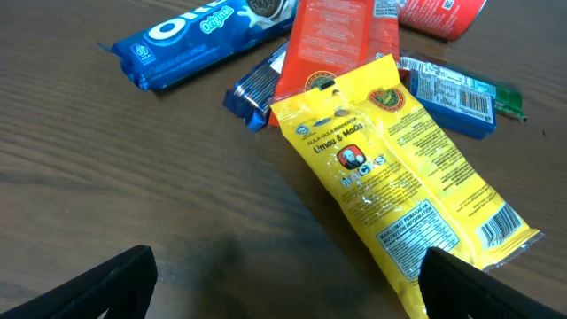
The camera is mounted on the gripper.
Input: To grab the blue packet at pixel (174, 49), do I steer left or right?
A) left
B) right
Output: A
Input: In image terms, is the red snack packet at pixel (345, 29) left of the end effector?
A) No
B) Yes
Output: A
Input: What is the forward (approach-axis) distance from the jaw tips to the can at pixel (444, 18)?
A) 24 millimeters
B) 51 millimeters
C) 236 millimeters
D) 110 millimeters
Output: C
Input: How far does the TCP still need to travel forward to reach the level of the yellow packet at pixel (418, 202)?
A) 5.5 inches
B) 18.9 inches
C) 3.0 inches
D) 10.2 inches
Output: C
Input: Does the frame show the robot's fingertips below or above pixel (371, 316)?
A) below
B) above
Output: B
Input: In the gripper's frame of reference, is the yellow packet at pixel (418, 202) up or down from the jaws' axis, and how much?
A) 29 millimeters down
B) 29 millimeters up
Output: A
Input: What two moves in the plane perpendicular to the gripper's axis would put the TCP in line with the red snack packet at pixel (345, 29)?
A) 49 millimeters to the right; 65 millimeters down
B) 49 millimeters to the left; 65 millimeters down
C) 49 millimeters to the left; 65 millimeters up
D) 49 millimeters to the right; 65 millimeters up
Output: D
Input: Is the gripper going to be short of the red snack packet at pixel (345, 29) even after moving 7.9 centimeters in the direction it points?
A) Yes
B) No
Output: A
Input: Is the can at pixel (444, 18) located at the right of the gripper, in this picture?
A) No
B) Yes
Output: B
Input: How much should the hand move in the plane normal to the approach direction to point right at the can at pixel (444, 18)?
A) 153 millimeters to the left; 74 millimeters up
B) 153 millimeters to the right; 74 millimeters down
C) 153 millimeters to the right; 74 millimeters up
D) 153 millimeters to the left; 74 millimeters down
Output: C
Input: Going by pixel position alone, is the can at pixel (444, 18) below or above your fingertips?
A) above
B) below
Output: A
